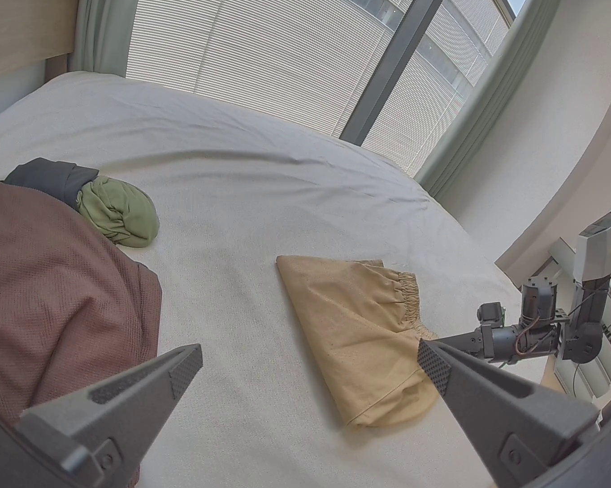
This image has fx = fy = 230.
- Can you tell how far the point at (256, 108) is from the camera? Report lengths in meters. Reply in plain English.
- The depth is 1.145 metres.
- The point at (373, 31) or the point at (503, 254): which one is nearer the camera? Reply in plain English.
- It's the point at (373, 31).
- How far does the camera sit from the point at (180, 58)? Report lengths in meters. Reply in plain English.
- Roughly 0.815 metres.
